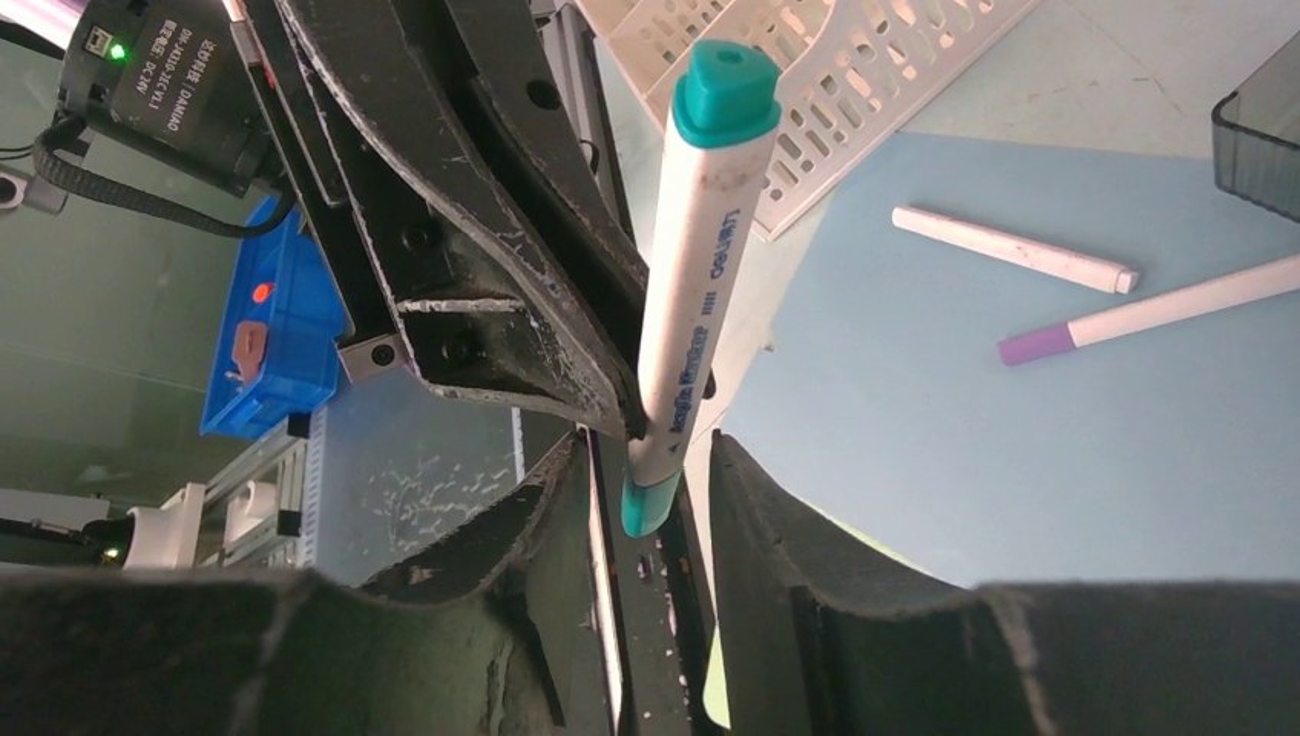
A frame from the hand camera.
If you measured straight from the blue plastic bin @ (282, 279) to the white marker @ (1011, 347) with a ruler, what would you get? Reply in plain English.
The Euclidean distance from the blue plastic bin @ (282, 279) to the white marker @ (1011, 347) measures 75.8cm.
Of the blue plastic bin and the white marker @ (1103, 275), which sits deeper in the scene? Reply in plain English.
Of the blue plastic bin and the white marker @ (1103, 275), the one sitting further away is the blue plastic bin.
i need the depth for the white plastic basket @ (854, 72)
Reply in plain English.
The distance between the lens and the white plastic basket @ (854, 72) is 36.2cm.
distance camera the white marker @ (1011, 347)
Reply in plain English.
The distance between the lens and the white marker @ (1011, 347) is 31.0cm.
